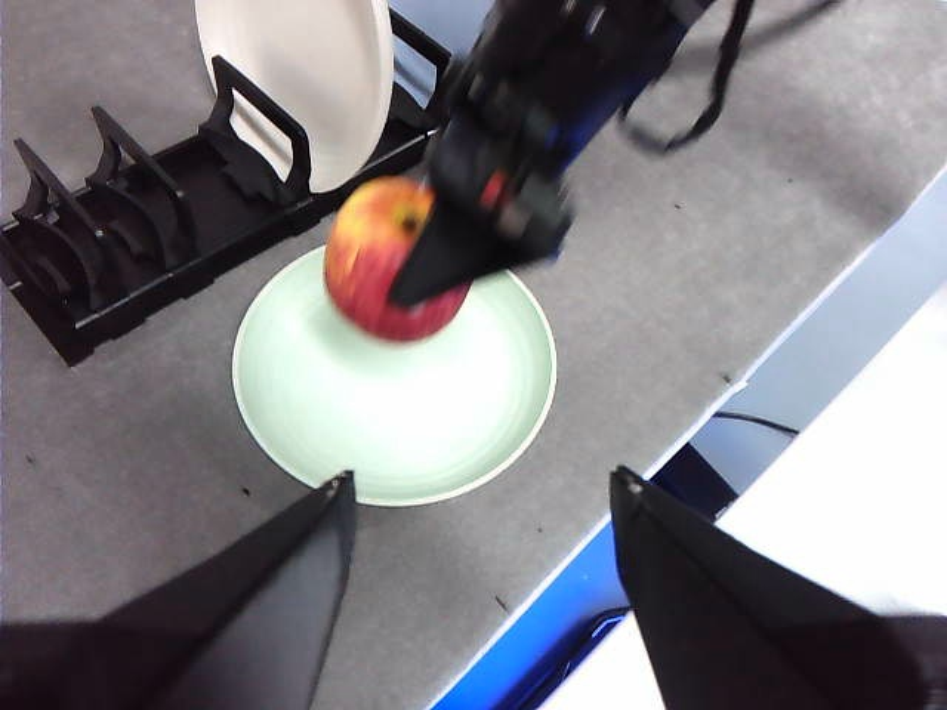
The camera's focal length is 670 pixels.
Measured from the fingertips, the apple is 18.0 cm away.
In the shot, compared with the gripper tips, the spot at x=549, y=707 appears lower.
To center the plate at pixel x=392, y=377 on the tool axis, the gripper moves 6.0 cm left and 9.5 cm down.
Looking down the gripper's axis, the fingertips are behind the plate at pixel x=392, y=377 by 29.0 cm.
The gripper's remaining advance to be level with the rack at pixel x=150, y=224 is 34.6 cm.
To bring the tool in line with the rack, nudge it left.
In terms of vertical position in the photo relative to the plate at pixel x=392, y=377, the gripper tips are further down.
